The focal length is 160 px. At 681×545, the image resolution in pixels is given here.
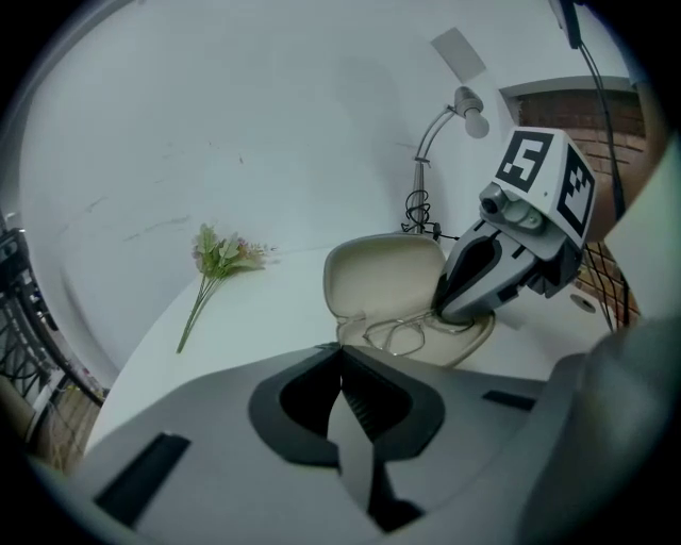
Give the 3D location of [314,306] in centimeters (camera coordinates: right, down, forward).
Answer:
(-3.7, 4.9, 21.8)

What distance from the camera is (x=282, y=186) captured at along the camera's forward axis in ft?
1.166

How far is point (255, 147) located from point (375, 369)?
0.470 metres

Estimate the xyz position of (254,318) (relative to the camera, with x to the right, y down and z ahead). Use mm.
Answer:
(-113, 63, 191)

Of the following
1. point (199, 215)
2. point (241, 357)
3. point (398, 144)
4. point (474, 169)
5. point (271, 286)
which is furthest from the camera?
point (474, 169)

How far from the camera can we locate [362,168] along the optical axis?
15.55 inches

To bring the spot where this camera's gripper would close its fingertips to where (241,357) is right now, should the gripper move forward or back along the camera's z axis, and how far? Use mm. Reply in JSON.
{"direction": "forward", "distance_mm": 26}

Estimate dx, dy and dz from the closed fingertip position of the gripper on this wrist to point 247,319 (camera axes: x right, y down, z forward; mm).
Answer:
(-131, 11, 78)

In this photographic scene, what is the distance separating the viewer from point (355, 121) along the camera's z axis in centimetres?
34.1

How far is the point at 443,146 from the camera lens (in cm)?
43.5

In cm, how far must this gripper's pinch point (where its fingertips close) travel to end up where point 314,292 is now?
15.1

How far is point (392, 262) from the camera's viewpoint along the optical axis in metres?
0.203

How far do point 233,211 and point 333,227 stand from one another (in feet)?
0.859

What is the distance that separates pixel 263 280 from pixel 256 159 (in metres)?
0.293

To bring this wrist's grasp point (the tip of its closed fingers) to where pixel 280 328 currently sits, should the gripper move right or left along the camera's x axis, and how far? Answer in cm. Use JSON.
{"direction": "left", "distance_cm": 8.0}

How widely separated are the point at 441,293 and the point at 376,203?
0.362m

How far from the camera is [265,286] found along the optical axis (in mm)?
268

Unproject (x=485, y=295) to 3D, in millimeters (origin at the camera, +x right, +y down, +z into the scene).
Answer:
(122, 21, 107)

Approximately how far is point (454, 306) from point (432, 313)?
0.104 ft

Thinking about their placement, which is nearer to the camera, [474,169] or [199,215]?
[199,215]

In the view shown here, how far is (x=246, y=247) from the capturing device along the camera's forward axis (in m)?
0.320

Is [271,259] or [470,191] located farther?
[470,191]

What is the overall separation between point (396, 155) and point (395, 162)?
21mm

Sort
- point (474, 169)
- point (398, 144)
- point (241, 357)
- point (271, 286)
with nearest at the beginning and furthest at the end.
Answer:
point (241, 357)
point (271, 286)
point (398, 144)
point (474, 169)

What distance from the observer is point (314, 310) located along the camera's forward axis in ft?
0.686

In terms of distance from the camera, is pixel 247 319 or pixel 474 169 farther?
pixel 474 169

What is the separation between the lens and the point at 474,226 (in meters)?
0.154
